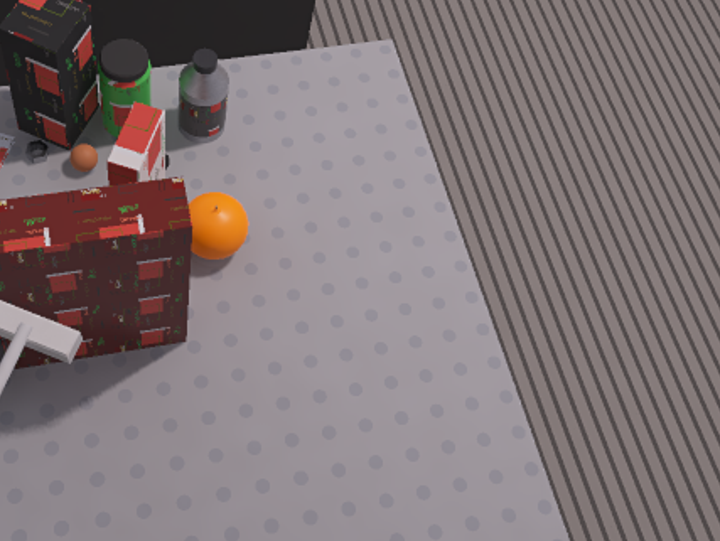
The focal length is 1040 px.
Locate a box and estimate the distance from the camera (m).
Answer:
(51, 64), 1.148 m

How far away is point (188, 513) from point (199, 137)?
477mm

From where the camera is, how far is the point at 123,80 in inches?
47.68

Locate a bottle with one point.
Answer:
(203, 98)

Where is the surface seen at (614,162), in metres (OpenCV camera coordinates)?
(0.530, -0.227, 2.191)

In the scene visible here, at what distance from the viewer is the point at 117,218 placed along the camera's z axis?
3.146 ft

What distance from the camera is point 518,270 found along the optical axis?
80.17 inches

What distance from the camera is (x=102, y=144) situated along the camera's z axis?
4.322 feet

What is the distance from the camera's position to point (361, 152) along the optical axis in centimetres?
137.7

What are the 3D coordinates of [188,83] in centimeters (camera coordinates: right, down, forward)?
(-21.1, -23.0, 125.0)

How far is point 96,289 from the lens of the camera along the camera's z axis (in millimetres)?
1036

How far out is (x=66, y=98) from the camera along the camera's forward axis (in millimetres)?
1216

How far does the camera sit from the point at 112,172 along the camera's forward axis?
3.715ft
